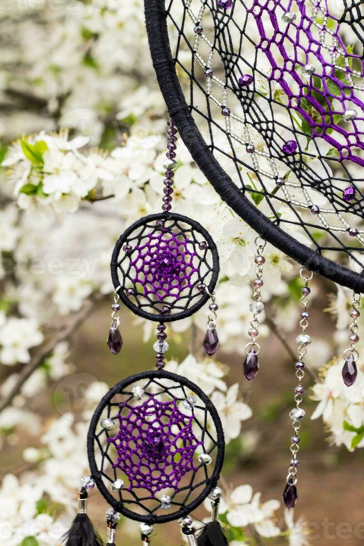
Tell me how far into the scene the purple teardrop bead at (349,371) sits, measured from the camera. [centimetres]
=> 39.3 centimetres
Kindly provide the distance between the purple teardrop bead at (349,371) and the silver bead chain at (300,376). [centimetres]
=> 2.3 centimetres
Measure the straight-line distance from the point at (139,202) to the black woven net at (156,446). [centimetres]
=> 16.7 centimetres
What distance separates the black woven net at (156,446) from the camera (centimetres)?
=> 40.7 centimetres
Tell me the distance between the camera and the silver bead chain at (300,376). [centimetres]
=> 40.0 centimetres
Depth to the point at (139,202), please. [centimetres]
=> 51.9 centimetres
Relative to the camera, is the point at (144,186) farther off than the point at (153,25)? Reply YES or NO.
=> YES
